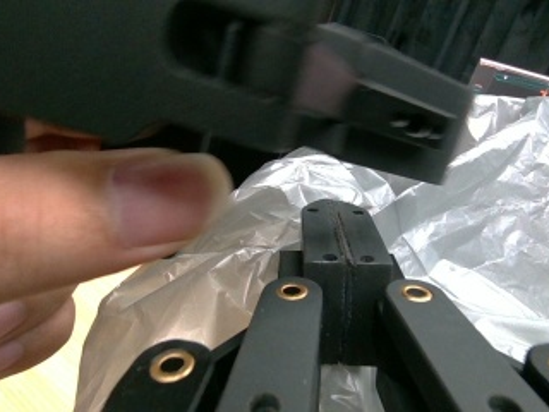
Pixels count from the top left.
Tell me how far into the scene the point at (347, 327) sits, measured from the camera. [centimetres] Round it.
10
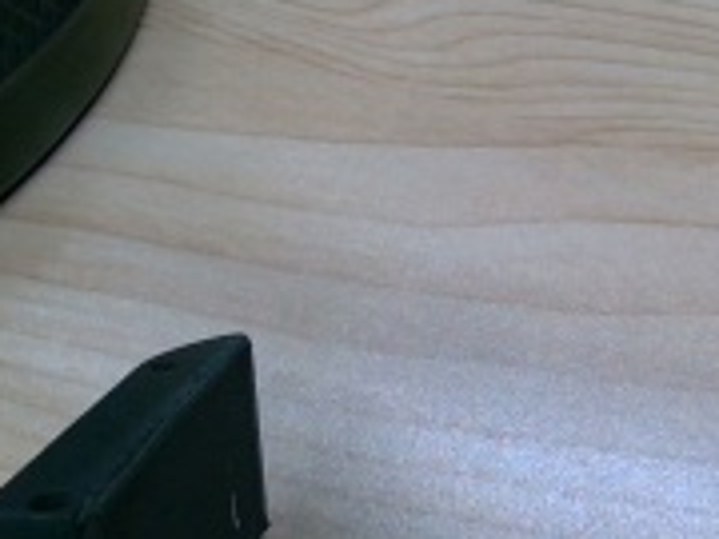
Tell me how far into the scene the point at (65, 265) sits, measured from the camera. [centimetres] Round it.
13
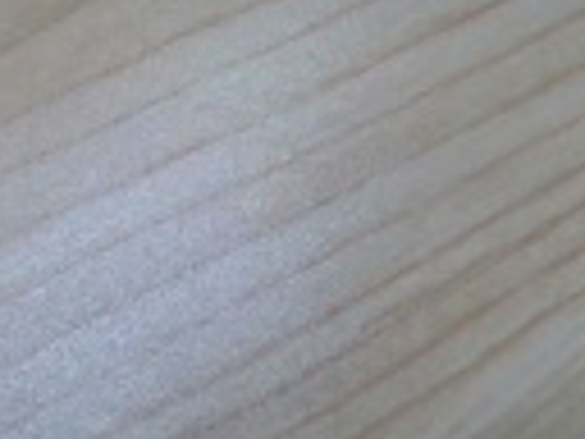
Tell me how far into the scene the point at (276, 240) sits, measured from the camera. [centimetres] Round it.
12
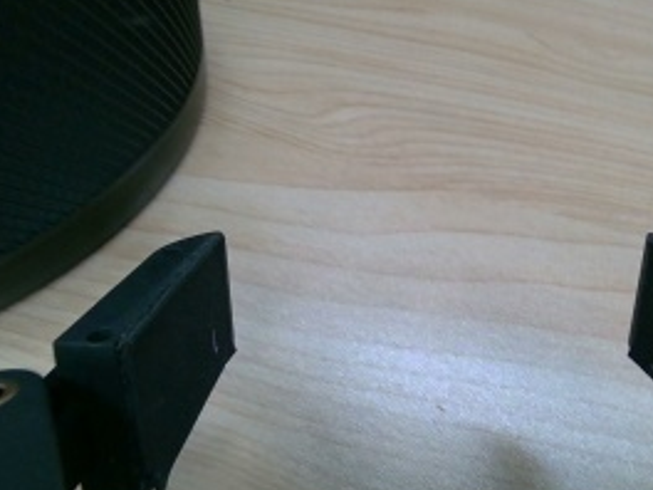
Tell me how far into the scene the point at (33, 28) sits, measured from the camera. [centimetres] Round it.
11
